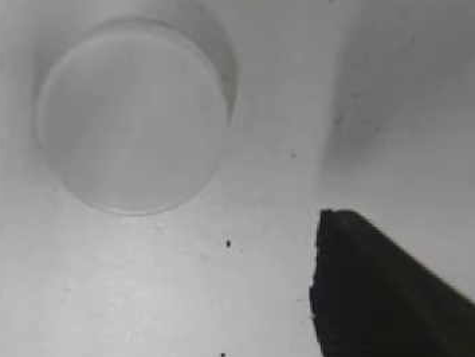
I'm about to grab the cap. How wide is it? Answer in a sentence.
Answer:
It measures about 40 mm.
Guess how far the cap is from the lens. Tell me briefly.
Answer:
139 mm or so.
